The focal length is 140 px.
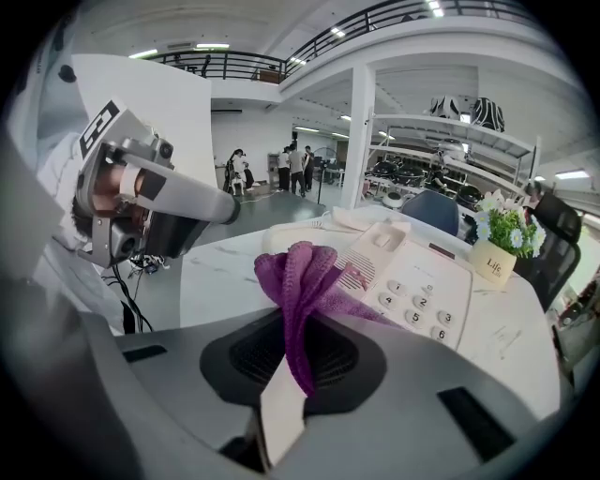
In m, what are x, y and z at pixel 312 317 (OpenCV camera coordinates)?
(0.010, 0.052, 0.085)

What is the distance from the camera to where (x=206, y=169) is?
5.554 feet

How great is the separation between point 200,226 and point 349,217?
0.307 m

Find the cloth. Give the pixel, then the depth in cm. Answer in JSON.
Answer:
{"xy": [298, 277], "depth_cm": 10.0}

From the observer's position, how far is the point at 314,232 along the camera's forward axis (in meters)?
0.323

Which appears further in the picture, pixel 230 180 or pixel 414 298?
pixel 230 180

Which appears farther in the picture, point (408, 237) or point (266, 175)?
point (266, 175)

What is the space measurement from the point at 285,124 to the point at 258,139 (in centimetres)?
104.5

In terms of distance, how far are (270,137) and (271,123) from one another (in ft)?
1.481

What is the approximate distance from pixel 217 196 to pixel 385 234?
210 mm

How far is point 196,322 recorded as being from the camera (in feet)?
0.422

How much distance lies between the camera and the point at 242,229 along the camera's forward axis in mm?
2004

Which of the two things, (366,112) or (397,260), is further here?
(366,112)

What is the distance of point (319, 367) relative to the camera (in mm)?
80

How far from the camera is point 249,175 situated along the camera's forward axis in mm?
3642

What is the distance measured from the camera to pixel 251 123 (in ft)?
11.245

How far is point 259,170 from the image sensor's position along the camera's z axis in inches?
166.66

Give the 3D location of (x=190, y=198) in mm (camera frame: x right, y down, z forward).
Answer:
(-75, -28, 85)

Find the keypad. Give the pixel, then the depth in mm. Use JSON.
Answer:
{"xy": [416, 301], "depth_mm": 104}
